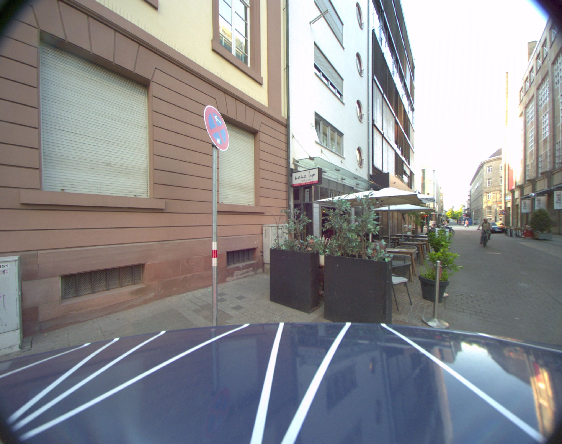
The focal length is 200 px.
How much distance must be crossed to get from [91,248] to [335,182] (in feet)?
28.5

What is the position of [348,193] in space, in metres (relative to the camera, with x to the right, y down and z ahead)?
(3.58, -1.65, 10.64)

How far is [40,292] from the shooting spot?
261 centimetres

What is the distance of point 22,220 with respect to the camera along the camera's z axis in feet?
8.29

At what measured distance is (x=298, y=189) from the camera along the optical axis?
21.2 ft

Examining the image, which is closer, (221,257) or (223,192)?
(221,257)

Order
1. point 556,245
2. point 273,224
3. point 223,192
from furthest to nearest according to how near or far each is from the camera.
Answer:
1. point 556,245
2. point 273,224
3. point 223,192

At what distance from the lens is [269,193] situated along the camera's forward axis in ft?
19.6

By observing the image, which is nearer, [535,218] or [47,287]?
[47,287]

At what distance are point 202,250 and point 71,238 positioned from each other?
6.56 feet

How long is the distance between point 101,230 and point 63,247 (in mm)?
461

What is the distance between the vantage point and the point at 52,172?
287 cm

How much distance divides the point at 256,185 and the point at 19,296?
14.9 ft

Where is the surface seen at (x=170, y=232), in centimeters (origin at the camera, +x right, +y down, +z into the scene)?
(-219, 17, 388)

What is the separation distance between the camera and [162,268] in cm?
368

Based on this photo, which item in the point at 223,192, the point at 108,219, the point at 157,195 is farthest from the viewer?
the point at 223,192

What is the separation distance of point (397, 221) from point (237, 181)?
19355 millimetres

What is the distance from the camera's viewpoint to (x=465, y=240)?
17.2 metres

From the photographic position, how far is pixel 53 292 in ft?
9.05

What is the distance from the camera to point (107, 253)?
3.16m

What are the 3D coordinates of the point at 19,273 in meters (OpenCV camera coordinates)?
(-3.31, 0.62, 2.49)

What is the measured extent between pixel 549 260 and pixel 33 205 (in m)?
16.0

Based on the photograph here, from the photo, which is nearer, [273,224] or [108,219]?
[108,219]
